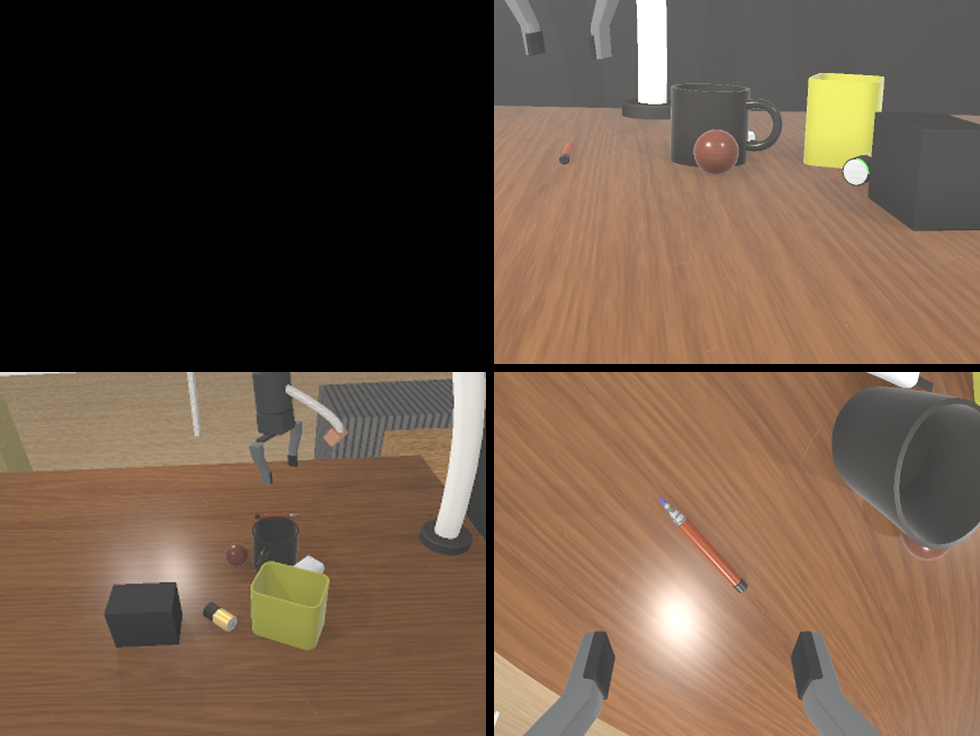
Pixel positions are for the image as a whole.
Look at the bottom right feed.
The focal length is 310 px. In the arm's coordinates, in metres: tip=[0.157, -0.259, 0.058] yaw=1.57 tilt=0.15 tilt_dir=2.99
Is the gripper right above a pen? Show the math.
Pen: at (706, 548)
Going straight down, the gripper lands at: (699, 544)
Error right in the picture: about 0.004 m
Error up in the picture: about -0.003 m
Picture right, in the arm's axes = (cos(yaw), sin(yaw)) = (cos(1.57), sin(1.57)) = (0.001, 1.000)
Picture up, in the arm's axes = (-sin(yaw), cos(yaw)) = (-1.000, 0.001)
Move = error right * picture right + error up * picture up = 0.004 * (0.001, 1.000) + (-0.003) * (-1.000, 0.001) = (0.003, 0.004) m
Target = tip + move = (0.157, -0.259) + (0.003, 0.004) = (0.160, -0.255) m
Distance to move = sqrt(0.003^2 + 0.004^2) = 0.005 m
Lined up (within 0.02 m)? 0.005 < 0.02, so yes
